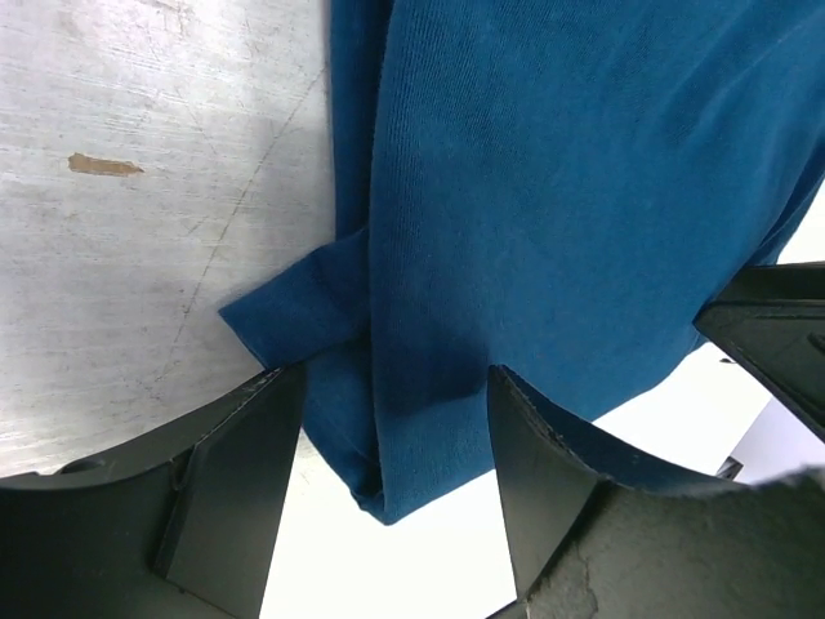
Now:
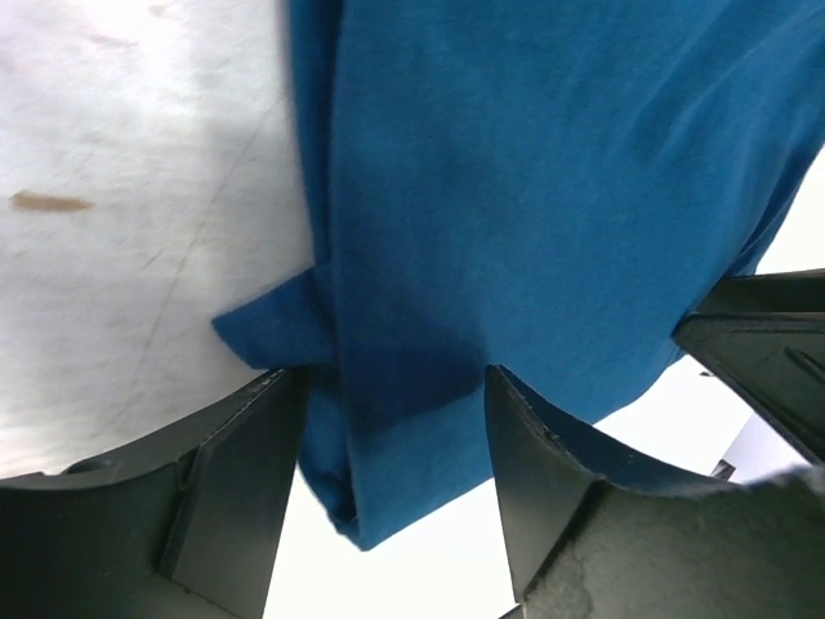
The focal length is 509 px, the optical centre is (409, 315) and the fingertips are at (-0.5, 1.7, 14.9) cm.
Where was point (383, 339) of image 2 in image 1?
[414, 312]
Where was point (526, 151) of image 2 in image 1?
[560, 133]
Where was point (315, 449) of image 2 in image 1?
[335, 432]
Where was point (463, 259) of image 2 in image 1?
[493, 239]
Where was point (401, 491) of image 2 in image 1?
[426, 468]
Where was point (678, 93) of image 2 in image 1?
[712, 77]
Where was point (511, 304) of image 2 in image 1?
[537, 286]
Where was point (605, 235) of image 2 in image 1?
[632, 219]
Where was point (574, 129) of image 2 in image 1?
[607, 112]
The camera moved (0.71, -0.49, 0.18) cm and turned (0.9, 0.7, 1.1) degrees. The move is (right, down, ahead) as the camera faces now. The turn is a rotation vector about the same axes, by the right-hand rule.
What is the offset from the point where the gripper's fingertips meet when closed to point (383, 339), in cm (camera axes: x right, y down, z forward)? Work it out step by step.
Match in image 1: (414, 312)
Lens distortion: small
Without the rotation = (414, 312) rotated by (-0.9, -0.7, -1.1) degrees = (408, 320)
Shift in x = 408 - 383 = 25 px
Pixels from centre = 408 - 409 = -1 px
Depth = (focal length * move right - pixels from centre * move ahead) / shift = (509 * 0.71 - (-1) * 0.18) / 25 = (361.39 - (-0.18)) / 25 = 361.57 / 25 = 14.5 cm
Right of the camera = (x - centre x) * depth / focal length = (383 - 409) * 14.5 / 509 = -0.7 cm
Down from the camera = (y - centre y) * depth / focal length = (339 - 315) * 14.5 / 509 = 0.7 cm
From the fingertips = (right, down, depth) - fingertips = (-0.7, 0.7, 14.5) - (-0.5, 1.7, 14.9) = (-0.2, -1.0, -0.4) cm
Between the fingers? maybe
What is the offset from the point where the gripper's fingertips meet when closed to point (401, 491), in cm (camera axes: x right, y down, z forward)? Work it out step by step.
Match in image 1: (426, 468)
Lens distortion: small
Without the rotation = (426, 468) rotated by (-0.9, -0.7, -1.1) degrees = (423, 476)
Shift in x = 423 - 401 = 22 px
Pixels from centre = 423 - 409 = 14 px
Depth = (focal length * move right - pixels from centre * move ahead) / shift = (509 * 0.71 - 14 * 0.18) / 22 = (361.39 - 2.52) / 22 = 358.87 / 22 = 16.3 cm
Right of the camera = (x - centre x) * depth / focal length = (401 - 409) * 16.3 / 509 = -0.3 cm
Down from the camera = (y - centre y) * depth / focal length = (491 - 315) * 16.3 / 509 = 5.6 cm
From the fingertips = (right, down, depth) - fingertips = (-0.3, 5.6, 16.3) - (-0.5, 1.7, 14.9) = (0.2, 3.9, 1.4) cm
Between the fingers? no
